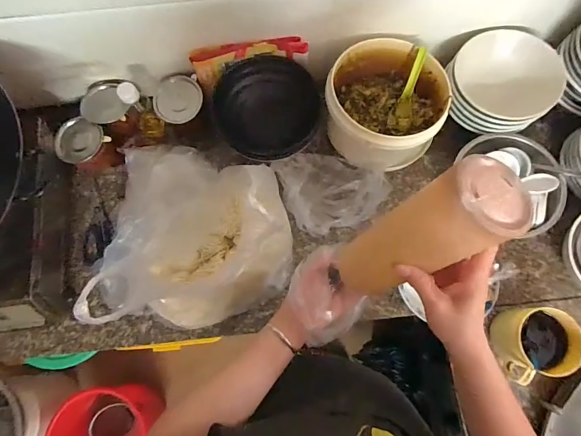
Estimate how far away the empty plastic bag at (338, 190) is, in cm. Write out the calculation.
Edges: (281, 190), (391, 190)
Actual size ≈ 20.9 cm
Apparent size = 391 - 281 = 110 px
Focal length ≈ 360 px
Distance from the camera = focal length * actual size / apparent size = 360 * 20.9 / 110 = 68.4 cm
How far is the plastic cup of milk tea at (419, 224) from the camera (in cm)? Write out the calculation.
Edges: (329, 268), (525, 188)
Actual size ≈ 21.6 cm
Apparent size = sqrt((525 - 329)^2 + (268 - 188)^2) = 212 px
Distance from the camera = focal length * actual size / apparent size = 360 * 21.6 / 212 = 36.7 cm
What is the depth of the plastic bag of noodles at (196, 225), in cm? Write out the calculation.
Edges: (86, 284), (286, 282)
Actual size ≈ 33.7 cm
Apparent size = sqrt((286 - 86)^2 + (284 - 282)^2) = 200 px
Distance from the camera = focal length * actual size / apparent size = 360 * 33.7 / 200 = 60.7 cm
